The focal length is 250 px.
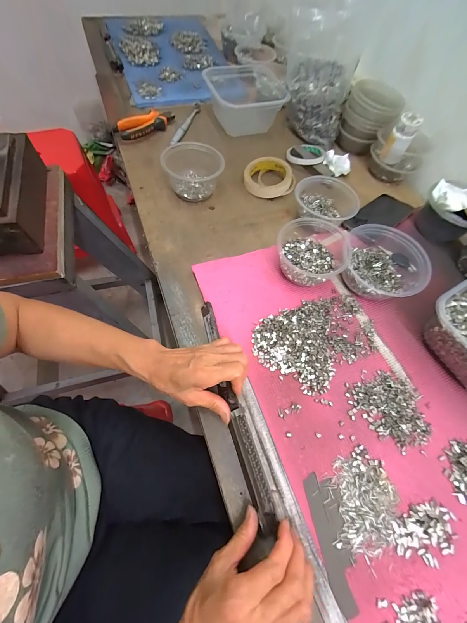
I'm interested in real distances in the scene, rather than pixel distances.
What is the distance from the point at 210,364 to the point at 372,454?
0.783ft

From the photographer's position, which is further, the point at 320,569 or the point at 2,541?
the point at 320,569

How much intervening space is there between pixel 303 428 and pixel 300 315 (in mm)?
160

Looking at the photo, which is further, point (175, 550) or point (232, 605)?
point (175, 550)

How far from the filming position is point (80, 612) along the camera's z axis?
1.167 ft

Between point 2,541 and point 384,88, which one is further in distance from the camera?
point 384,88

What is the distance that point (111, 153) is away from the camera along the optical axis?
1349 mm

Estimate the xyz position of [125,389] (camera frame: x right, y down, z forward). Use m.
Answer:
(-0.415, 0.299, 0.970)

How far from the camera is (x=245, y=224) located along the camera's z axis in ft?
1.619

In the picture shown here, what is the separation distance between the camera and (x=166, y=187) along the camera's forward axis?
0.512m

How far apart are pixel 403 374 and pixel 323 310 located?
0.481 feet

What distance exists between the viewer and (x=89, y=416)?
42.2 cm

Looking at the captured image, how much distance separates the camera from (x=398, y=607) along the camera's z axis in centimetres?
25.9

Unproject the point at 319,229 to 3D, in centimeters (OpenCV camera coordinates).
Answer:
(16.7, -15.9, 49.2)

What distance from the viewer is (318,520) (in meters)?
0.290

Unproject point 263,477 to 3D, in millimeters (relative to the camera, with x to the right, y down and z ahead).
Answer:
(35, 188, 287)

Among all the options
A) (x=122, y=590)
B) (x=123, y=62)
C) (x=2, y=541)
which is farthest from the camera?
(x=123, y=62)

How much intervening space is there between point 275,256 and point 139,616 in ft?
1.914

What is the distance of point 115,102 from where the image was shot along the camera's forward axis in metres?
0.656

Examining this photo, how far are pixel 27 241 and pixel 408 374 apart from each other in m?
0.658

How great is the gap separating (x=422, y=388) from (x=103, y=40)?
1134mm

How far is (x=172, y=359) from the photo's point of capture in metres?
0.314

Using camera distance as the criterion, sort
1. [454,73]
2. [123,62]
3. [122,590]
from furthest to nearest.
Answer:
1. [123,62]
2. [454,73]
3. [122,590]
